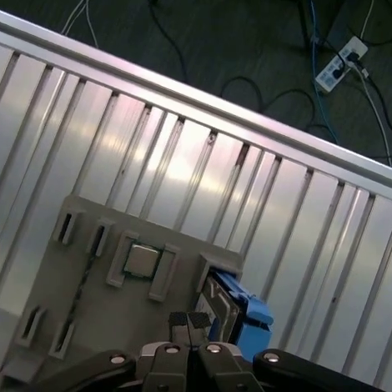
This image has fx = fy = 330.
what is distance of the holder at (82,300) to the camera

14.0 inches

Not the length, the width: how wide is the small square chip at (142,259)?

1.2 inches

